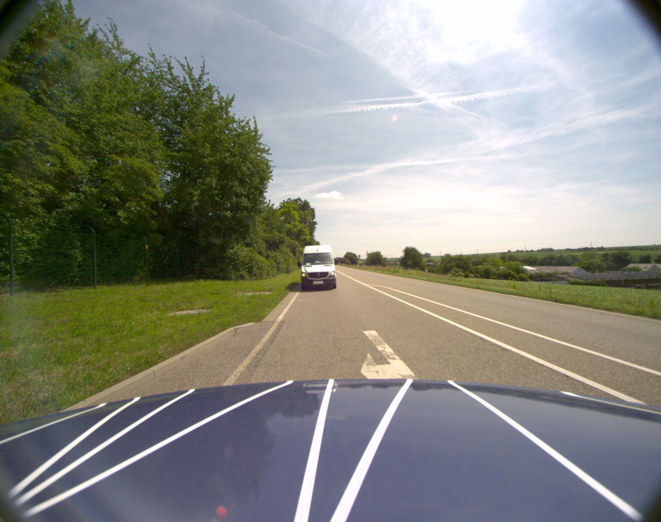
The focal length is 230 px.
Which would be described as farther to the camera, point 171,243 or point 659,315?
point 171,243

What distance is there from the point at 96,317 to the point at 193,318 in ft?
7.89

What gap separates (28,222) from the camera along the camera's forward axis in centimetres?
822

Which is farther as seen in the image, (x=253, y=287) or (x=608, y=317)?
(x=253, y=287)

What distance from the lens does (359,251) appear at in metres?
49.9

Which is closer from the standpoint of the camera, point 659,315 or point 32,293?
point 659,315

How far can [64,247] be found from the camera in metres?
9.56

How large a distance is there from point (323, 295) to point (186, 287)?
698 centimetres

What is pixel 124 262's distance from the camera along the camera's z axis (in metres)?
12.3

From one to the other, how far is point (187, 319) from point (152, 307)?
2391 mm

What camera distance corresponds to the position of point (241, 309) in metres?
8.34

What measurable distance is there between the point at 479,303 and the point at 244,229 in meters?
15.8

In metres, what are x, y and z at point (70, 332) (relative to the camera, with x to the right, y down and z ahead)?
(-5.93, 1.56, 5.25)

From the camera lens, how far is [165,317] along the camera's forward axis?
776 cm

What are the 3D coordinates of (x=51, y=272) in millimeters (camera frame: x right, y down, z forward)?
(-11102, 359, 9182)

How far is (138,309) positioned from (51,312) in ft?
6.29

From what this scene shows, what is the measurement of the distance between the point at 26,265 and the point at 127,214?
16.2ft

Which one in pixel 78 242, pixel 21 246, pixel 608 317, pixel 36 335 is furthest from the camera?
pixel 78 242

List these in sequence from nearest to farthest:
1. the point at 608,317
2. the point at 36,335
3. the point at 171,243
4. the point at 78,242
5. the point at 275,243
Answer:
the point at 36,335, the point at 608,317, the point at 78,242, the point at 171,243, the point at 275,243

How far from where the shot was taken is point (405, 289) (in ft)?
42.8

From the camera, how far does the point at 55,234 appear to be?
359 inches

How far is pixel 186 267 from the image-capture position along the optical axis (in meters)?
17.9

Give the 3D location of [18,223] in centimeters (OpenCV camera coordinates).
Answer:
(-1069, -138, 793)
